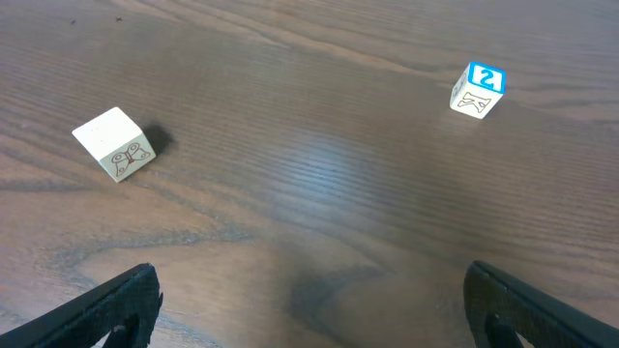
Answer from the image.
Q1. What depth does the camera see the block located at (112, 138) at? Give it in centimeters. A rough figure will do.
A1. Its depth is about 19 centimeters.

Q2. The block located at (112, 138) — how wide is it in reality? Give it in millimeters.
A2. 30 millimeters, roughly.

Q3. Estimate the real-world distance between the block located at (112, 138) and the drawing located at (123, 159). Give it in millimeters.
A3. roughly 14 millimeters

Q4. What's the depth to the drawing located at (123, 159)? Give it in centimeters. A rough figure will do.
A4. That's 20 centimeters.

